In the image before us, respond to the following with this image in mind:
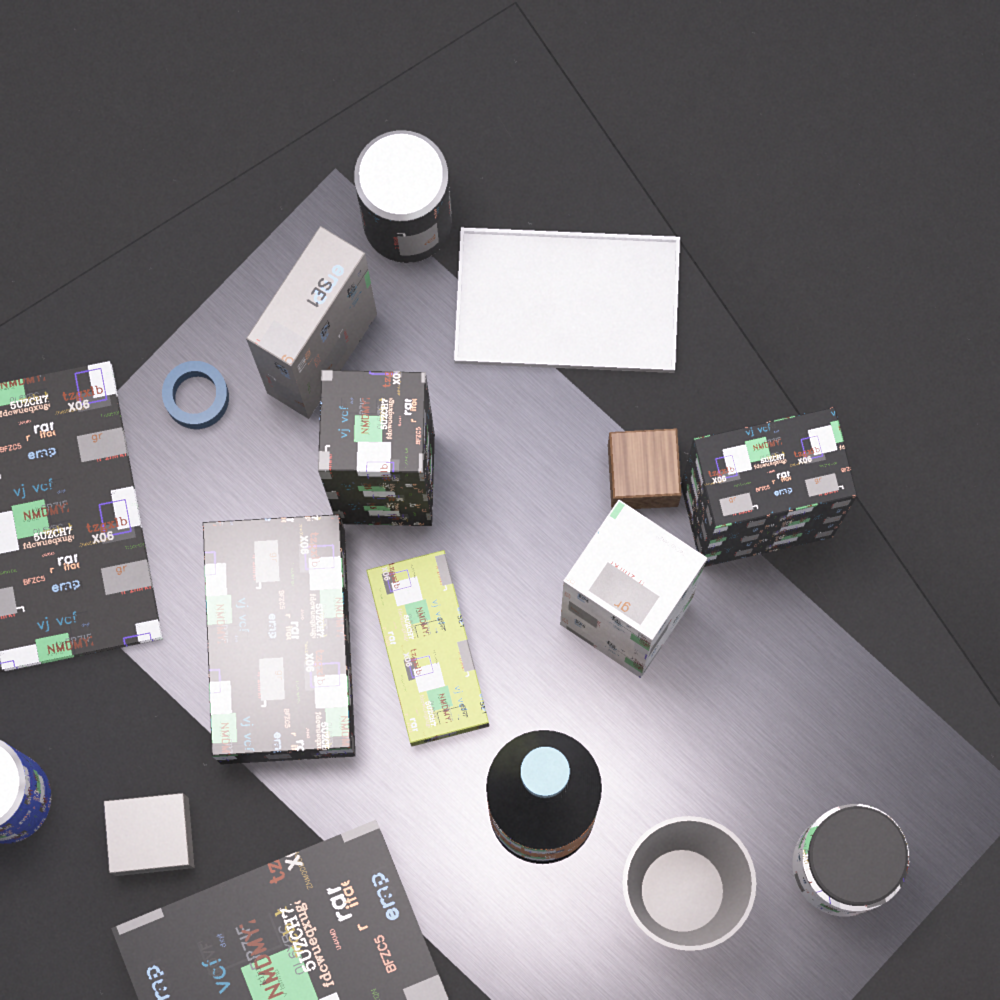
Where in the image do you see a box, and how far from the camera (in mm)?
(630, 588), 1974 mm

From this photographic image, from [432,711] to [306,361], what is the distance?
0.267 metres

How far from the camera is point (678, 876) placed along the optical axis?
213.8 cm

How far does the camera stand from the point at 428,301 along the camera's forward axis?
87.43 inches

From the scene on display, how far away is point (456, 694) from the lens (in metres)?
2.140

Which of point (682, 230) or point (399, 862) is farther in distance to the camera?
point (682, 230)

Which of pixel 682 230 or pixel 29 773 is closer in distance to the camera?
pixel 29 773

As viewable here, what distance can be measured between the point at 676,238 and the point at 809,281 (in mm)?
662

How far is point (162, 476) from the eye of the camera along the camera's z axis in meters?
2.198

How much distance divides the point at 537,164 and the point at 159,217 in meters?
0.727

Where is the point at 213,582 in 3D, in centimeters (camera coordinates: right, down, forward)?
(-20.2, 5.8, 212.0)

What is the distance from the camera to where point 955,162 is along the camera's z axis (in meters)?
2.879

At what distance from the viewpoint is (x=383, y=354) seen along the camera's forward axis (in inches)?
87.15

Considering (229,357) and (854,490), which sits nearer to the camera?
(854,490)

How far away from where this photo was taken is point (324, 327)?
6.779 ft

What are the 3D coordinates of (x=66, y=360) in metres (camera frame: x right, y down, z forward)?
(-0.319, -0.103, 2.215)

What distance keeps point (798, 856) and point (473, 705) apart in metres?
0.252

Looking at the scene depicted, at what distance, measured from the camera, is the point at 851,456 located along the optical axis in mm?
2828
